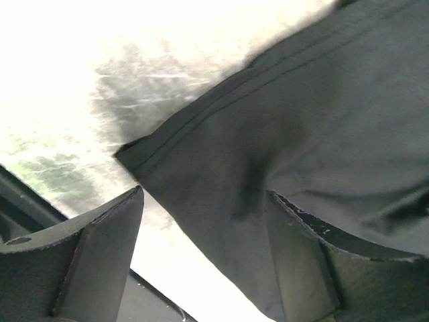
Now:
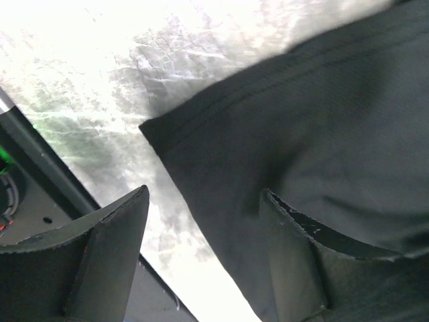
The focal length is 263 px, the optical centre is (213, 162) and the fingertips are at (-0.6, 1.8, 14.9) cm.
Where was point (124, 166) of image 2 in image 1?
[106, 193]
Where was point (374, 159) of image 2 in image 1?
[346, 149]
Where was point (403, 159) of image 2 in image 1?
[372, 144]
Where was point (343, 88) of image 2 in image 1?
[305, 91]
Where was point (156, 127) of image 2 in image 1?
[132, 151]
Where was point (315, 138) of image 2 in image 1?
[287, 138]
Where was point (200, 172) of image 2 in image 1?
[181, 186]
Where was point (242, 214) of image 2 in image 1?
[231, 219]
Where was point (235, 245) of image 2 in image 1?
[229, 249]
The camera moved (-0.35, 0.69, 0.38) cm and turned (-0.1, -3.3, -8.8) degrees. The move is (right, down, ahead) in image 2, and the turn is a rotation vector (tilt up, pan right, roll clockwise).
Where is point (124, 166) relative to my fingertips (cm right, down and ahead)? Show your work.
Match in image 1: (106, 193)
Lens distortion: small
Corrected for the turn = (106, 193) rotated by (0.1, 3.3, 8.8) degrees = (120, 177)
Shift in y = 177 - 166 = 11 px
Pixels from centre = 177 - 162 = 15 px
Depth = (focal length * move down - pixels from centre * move ahead) / shift = (263 * 0.69 - 15 * 0.38) / 11 = (181.47 - 5.7) / 11 = 175.77 / 11 = 16.0 cm
Right of the camera = (x - centre x) * depth / focal length = (124 - 213) * 16.0 / 263 = -5.4 cm
Down from the camera = (y - centre y) * depth / focal length = (166 - 162) * 16.0 / 263 = 0.2 cm
From the fingertips = (right, down, depth) - fingertips = (-5.4, 0.2, 16.0) - (-0.6, 1.8, 14.9) = (-4.8, -1.6, 1.1) cm
If I closed now, would that point be between the fingertips? no
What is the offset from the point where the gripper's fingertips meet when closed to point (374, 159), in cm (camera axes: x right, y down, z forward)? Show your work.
Match in image 1: (346, 149)
Lens distortion: small
Corrected for the turn = (346, 149) rotated by (0.1, 3.3, 8.8) degrees = (366, 170)
Shift in y = 170 - 159 = 11 px
Pixels from centre = 170 - 162 = 8 px
Depth = (focal length * move down - pixels from centre * move ahead) / shift = (263 * 0.69 - 8 * 0.38) / 11 = (181.47 - 3.04) / 11 = 178.43 / 11 = 16.2 cm
Right of the camera = (x - centre x) * depth / focal length = (374 - 213) * 16.2 / 263 = 9.9 cm
Down from the camera = (y - centre y) * depth / focal length = (159 - 162) * 16.2 / 263 = -0.2 cm
From the fingertips = (right, down, depth) - fingertips = (9.9, -0.2, 16.2) - (-0.6, 1.8, 14.9) = (10.5, -2.0, 1.3) cm
If I closed now, would that point be between the fingertips? no
